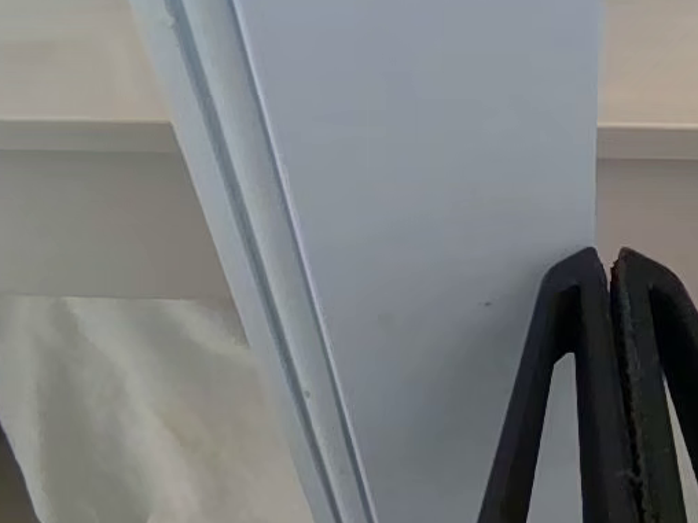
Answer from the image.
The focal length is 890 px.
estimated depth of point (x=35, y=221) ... 41.0 cm.
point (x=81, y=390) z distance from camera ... 65.6 cm.
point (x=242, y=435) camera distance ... 64.5 cm.
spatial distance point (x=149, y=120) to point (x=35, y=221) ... 8.6 cm.
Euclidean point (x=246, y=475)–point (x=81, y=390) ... 12.6 cm.
